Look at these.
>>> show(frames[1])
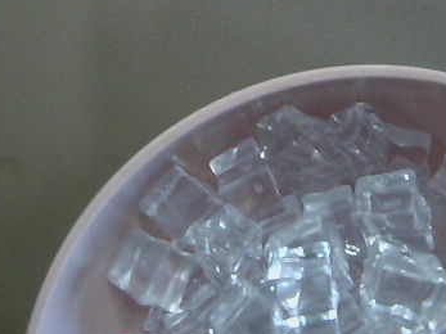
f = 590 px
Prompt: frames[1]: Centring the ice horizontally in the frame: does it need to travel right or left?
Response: right

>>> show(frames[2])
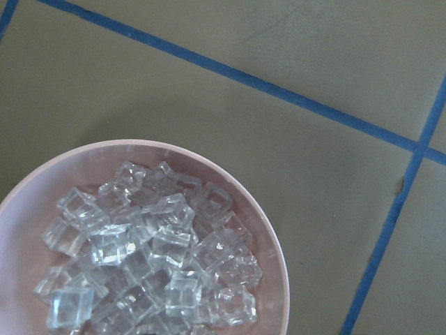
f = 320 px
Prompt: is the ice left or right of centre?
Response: left

